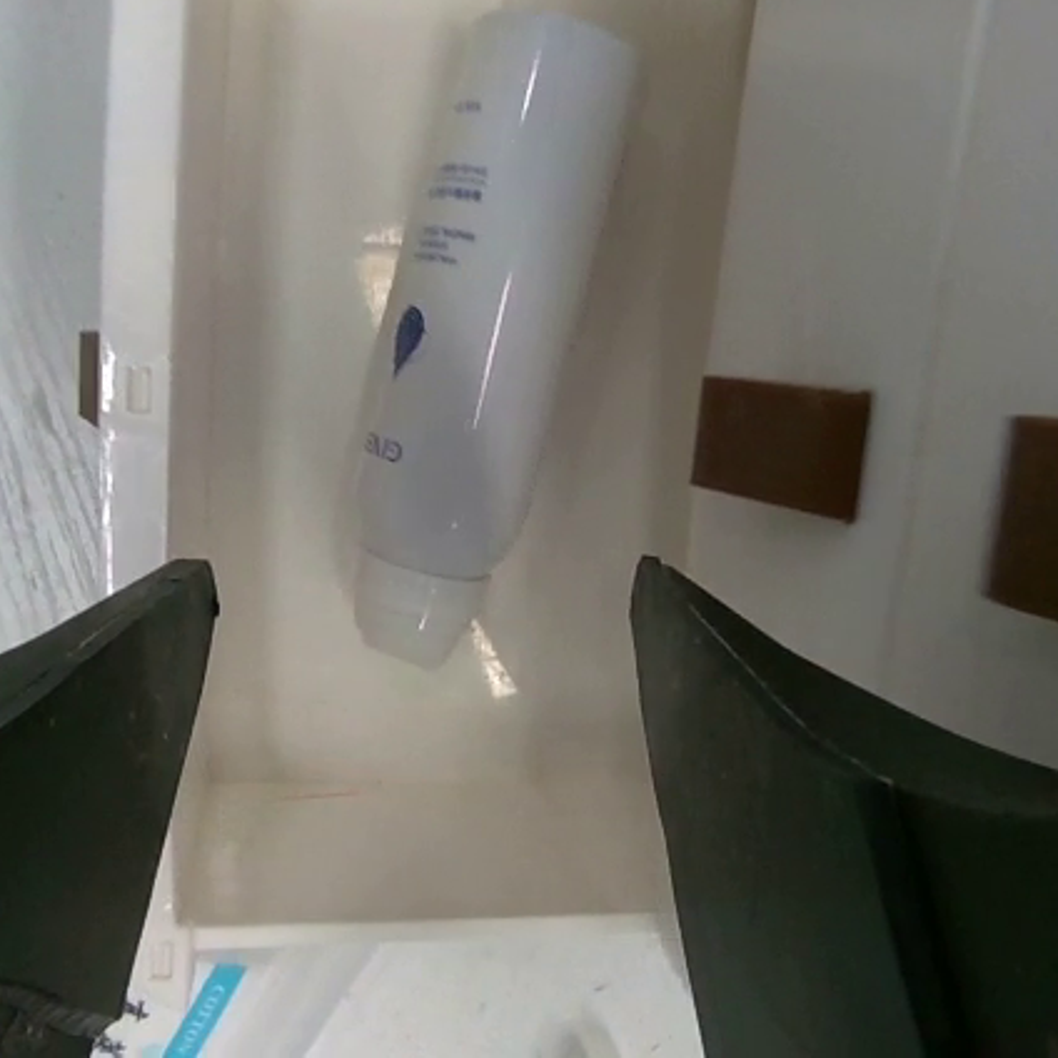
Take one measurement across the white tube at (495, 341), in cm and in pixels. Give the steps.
Real span ≈ 4.5 cm
Edge pixels: (383, 312), (561, 359)
Apparent span = √((561 − 383)² + (359 − 312)²) = 184 px
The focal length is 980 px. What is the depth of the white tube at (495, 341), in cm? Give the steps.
Distance = focal length × real span / apparent span = 980 × 4.5 / 184 = 24.0 cm
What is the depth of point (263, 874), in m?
0.227
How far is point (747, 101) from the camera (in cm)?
19.6
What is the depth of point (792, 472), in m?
0.156
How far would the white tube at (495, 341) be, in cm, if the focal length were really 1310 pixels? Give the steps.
Distance = focal length × real span / apparent span = 1310 × 4.5 / 184 = 32.0 cm
